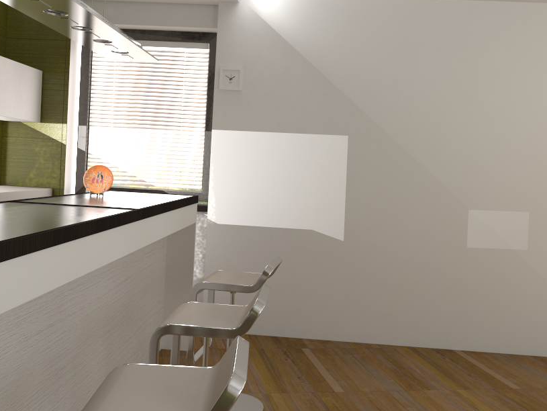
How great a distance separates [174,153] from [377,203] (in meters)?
1.79

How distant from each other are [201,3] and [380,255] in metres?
2.50

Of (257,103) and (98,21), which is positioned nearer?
(98,21)

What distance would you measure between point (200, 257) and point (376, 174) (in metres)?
1.60

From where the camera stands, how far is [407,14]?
464 centimetres

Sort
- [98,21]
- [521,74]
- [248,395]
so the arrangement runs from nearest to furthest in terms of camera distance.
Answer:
[98,21] < [248,395] < [521,74]

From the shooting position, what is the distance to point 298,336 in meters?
4.85

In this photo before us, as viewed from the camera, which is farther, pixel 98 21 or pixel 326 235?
pixel 326 235

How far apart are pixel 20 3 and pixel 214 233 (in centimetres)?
270

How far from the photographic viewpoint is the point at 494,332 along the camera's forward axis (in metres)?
4.75

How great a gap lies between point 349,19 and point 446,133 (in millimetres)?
1184

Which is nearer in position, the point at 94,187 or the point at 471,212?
the point at 94,187

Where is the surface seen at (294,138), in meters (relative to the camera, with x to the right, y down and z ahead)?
(0.17, -0.54, 4.75)

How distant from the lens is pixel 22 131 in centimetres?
500

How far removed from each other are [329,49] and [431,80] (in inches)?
33.1

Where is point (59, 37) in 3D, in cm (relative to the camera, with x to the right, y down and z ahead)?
(-179, -140, 493)

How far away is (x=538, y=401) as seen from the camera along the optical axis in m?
3.77

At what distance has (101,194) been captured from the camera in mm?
3653

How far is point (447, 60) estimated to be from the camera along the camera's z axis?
4641 millimetres

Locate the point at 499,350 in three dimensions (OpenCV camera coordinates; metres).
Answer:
(1.79, 1.15, 4.76)

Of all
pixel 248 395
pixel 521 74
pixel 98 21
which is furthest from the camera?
pixel 521 74

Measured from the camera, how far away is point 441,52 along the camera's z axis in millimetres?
4642

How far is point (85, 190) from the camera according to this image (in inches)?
203
